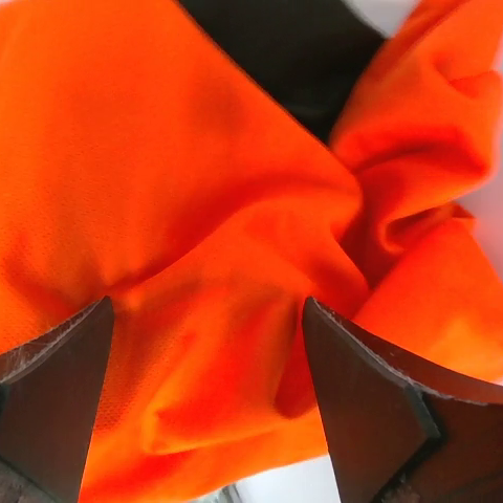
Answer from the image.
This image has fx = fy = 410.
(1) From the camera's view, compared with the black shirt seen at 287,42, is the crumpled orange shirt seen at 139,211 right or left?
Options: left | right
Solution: left
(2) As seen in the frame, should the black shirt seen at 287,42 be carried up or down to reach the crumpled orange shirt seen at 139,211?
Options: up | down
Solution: down
